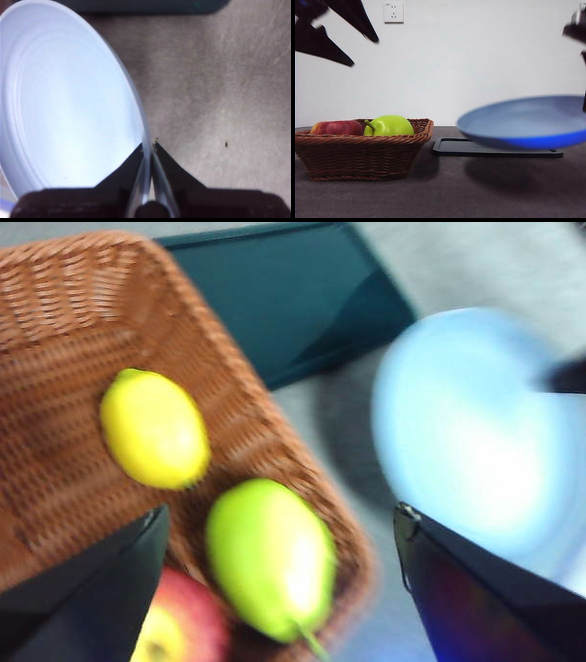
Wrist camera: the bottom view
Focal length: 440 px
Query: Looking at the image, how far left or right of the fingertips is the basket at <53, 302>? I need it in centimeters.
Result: 15.4 cm to the left.
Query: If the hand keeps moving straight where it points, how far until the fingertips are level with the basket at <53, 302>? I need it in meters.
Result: 0.193 m.
